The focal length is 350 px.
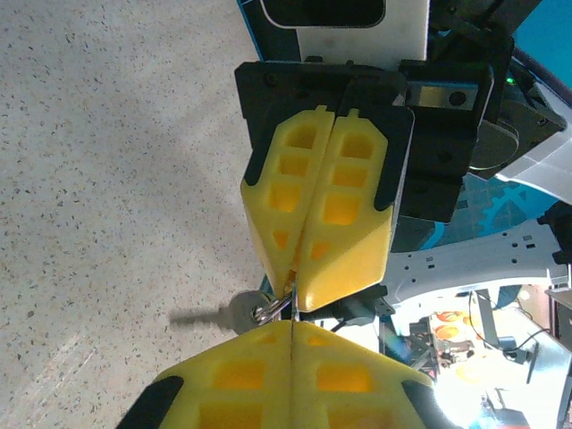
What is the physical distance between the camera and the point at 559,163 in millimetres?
234

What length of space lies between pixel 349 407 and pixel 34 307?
8.49 inches

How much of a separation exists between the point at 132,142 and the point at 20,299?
0.498 ft

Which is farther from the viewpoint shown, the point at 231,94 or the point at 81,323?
the point at 231,94

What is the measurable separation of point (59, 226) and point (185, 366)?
8.08 inches

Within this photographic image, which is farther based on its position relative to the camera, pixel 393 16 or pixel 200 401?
pixel 393 16

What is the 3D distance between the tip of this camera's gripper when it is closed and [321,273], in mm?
21

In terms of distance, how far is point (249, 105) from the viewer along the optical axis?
0.153 m

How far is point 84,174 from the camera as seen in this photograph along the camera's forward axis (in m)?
0.250

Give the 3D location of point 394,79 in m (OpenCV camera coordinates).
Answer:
(0.039, -0.049, 0.125)

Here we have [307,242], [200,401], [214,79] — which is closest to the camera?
[200,401]

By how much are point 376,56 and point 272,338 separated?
4.49 inches

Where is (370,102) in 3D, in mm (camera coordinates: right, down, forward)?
(30, -39, 122)

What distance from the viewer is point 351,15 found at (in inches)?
4.66

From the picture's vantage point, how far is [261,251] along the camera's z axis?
110mm

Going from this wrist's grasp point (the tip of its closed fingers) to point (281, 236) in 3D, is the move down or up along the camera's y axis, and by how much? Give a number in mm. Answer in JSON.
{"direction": "up", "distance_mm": 27}

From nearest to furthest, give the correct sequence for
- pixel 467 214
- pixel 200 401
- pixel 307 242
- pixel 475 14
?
pixel 200 401, pixel 307 242, pixel 475 14, pixel 467 214

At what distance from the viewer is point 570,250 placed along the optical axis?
1.189ft

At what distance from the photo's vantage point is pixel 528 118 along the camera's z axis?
204mm

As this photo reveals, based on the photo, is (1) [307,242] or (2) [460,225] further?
(2) [460,225]

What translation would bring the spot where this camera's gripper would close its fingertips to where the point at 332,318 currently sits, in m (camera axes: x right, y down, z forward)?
(0.065, 0.116, 0.407)

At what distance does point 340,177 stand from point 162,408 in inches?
3.16

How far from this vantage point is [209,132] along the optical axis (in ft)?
1.356

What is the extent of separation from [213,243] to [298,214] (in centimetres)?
28.4

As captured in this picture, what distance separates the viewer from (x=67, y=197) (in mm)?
234

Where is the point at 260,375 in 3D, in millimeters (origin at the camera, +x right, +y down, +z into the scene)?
(-5, 33, 70)

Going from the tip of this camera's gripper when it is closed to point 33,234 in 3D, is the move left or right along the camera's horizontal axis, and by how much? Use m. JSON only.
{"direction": "left", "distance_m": 0.155}
